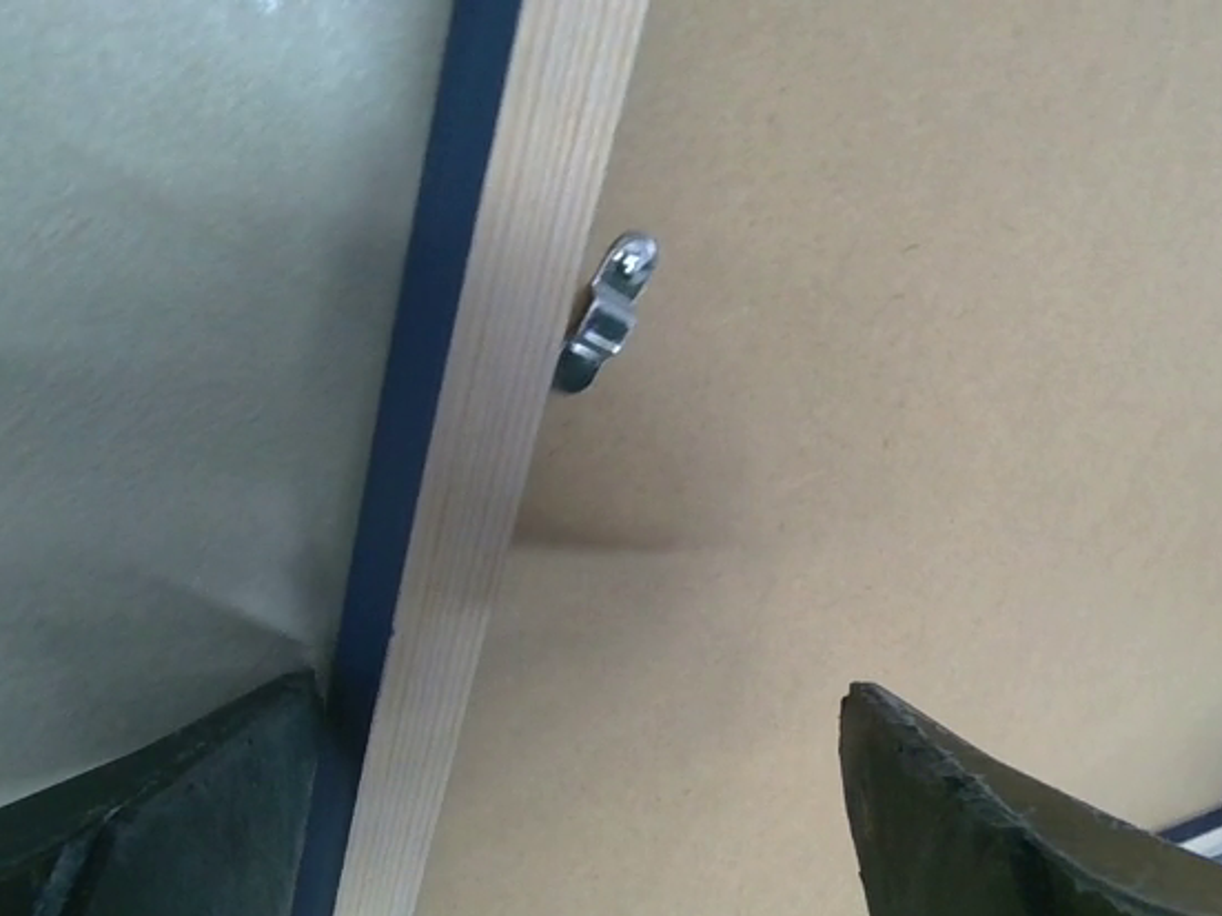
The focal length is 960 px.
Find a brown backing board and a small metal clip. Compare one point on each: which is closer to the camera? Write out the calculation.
Brown backing board: pixel (1063, 387), depth: about 20.8 cm
Small metal clip: pixel (606, 322), depth: about 13.8 cm
Comparison: 13.8 < 20.8
Closer: small metal clip
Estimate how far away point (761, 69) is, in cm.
13.2
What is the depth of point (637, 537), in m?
0.165
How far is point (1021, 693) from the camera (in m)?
0.277
